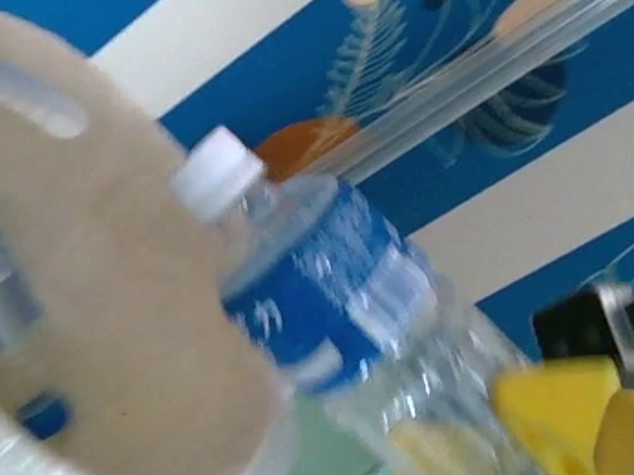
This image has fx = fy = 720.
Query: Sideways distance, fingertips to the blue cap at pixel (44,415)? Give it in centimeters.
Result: That's 11.5 cm left.
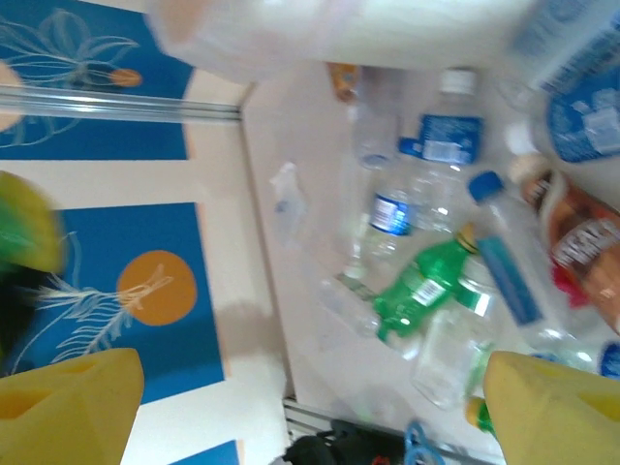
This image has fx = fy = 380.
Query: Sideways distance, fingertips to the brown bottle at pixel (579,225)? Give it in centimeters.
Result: That's 19.9 cm right.
